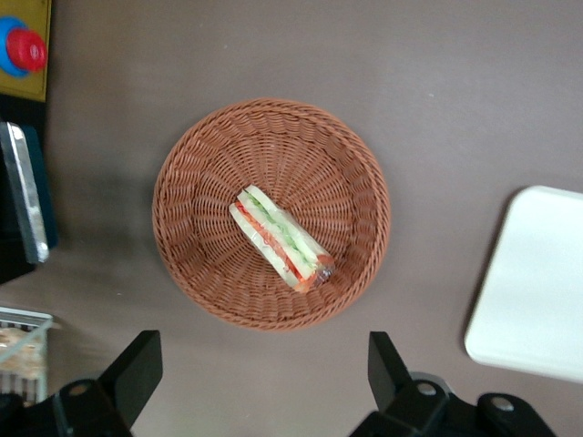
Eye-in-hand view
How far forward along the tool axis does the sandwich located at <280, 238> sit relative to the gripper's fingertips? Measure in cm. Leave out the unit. 23.6
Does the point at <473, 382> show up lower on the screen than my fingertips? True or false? True.
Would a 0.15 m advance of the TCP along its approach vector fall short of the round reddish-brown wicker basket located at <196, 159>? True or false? True.
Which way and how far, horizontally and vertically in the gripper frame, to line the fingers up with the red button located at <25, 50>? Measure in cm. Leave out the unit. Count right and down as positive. (-27.2, -19.8)
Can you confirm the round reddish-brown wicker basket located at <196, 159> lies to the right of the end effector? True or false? False.
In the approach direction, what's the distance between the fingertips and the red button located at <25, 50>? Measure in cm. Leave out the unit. 24.9
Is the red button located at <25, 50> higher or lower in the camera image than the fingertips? Higher.
